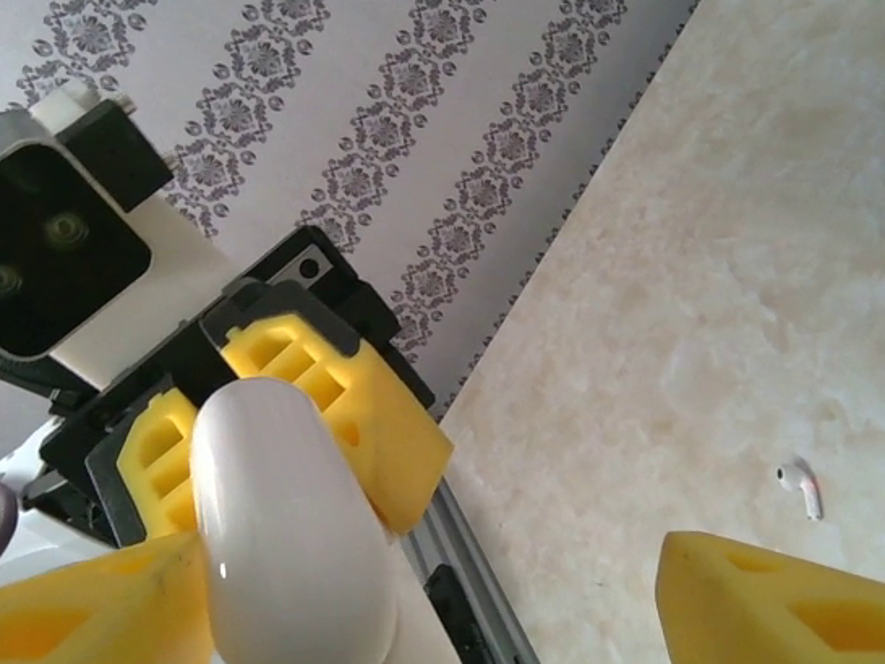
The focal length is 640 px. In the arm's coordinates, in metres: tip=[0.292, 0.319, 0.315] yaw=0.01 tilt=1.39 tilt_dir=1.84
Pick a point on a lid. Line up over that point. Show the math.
Lid: pixel (297, 551)
Spot straight below the gripper: (442, 563)
Gap right in the image ≈ -0.003 m
Gap up in the image ≈ -0.004 m
Image right, in the arm's axes = (cos(yaw), sin(yaw)) = (cos(0.01), sin(0.01)) = (1.000, 0.010)
Image up, in the arm's axes = (-sin(yaw), cos(yaw)) = (-0.010, 1.000)
Move = gap right × image right + gap up × image up = -0.003 × (1.000, 0.010) + (-0.004) × (-0.010, 1.000) = (-0.003, -0.004) m
Target = tip + move = (0.292, 0.319) + (-0.003, -0.004) = (0.289, 0.315) m
Distance to move = √((-0.003)² + (-0.004)²) = 0.005 m
Lined up already (within 0.02 m)? 0.005 < 0.02, so yes
